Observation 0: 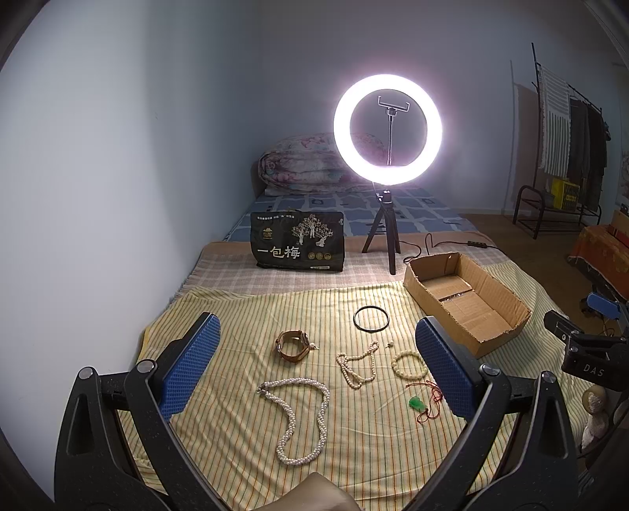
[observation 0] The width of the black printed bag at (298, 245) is 0.146 meters.
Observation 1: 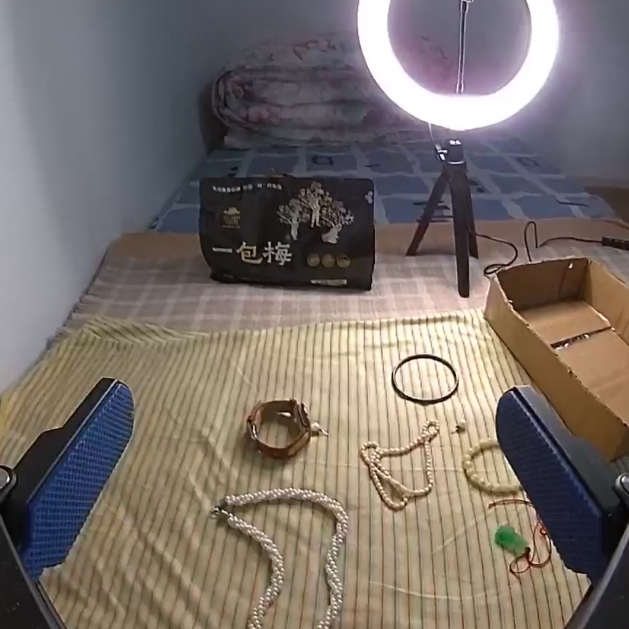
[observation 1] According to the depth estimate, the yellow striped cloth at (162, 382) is 0.445 meters from the camera.
